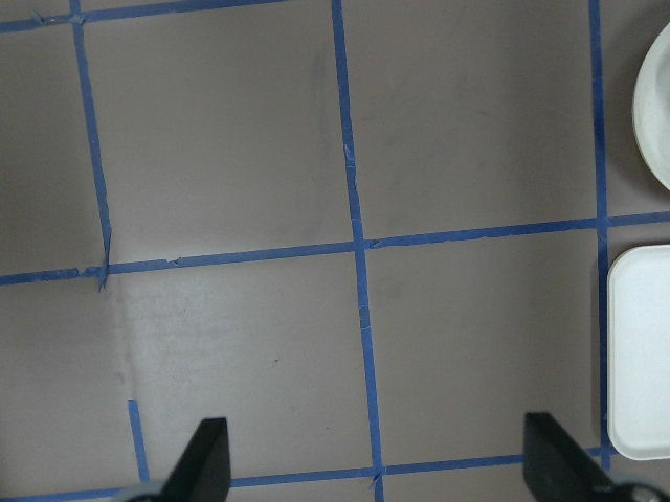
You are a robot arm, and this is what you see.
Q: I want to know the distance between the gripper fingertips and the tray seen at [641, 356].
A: 449 mm
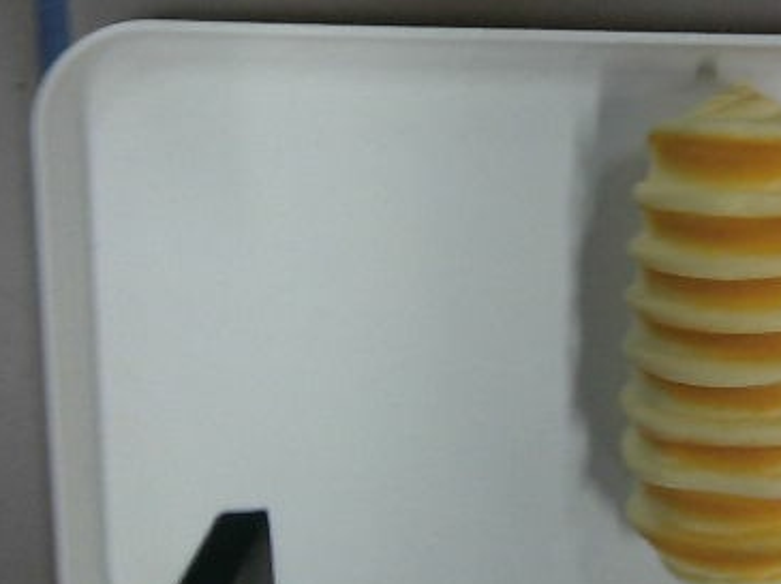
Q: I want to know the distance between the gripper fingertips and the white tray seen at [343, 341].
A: 171 mm
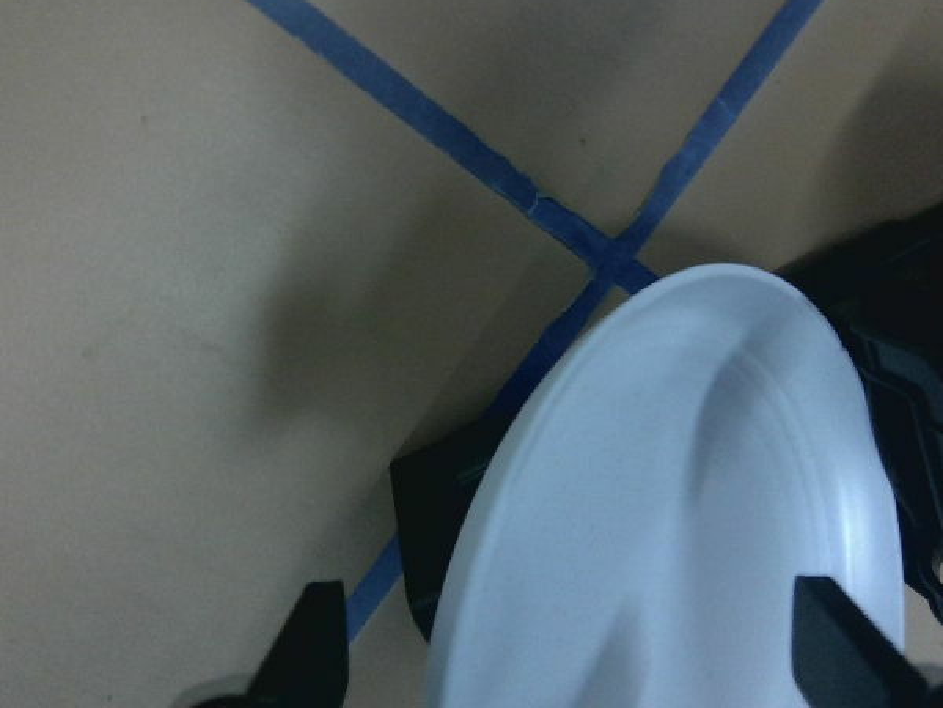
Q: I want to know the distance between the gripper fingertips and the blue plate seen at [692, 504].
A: 65 mm
